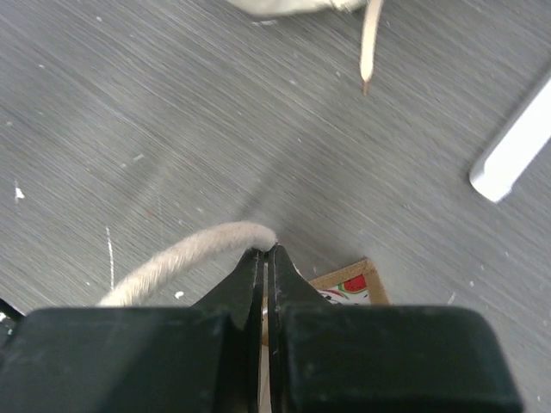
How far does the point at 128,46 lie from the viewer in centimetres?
32.2

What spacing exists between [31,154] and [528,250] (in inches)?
19.08

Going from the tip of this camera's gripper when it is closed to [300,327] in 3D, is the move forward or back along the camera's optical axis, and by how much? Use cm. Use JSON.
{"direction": "back", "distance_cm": 11.6}

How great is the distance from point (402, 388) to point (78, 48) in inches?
15.58

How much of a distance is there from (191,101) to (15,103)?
0.582 feet

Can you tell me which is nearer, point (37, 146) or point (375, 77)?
point (375, 77)

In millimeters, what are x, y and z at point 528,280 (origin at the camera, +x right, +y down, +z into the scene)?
(238, 64, 309)

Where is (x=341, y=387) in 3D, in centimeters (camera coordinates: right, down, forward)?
(0.6, 1.5, 2.9)

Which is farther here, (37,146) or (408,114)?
(37,146)

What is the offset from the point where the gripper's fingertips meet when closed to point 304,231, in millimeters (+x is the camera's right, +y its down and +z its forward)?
(34, 2, 170)

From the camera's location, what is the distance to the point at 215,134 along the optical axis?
321mm

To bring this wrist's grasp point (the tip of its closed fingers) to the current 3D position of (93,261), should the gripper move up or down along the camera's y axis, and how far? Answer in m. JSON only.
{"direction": "down", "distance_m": 0.034}

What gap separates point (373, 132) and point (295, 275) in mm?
244

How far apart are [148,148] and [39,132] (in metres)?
0.113

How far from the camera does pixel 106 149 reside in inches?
12.91

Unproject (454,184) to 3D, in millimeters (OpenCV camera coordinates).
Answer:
(169, -24, 309)

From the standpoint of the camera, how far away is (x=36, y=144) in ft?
1.089

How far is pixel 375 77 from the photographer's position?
309 millimetres

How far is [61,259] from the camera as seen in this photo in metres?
0.336

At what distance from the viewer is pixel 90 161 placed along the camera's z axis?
0.329 metres

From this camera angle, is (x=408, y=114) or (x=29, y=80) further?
(x=29, y=80)

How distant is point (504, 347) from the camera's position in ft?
1.027

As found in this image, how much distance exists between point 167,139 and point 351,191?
0.182 meters

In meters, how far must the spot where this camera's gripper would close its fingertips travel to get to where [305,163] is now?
0.182

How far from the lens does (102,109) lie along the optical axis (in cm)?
32.6
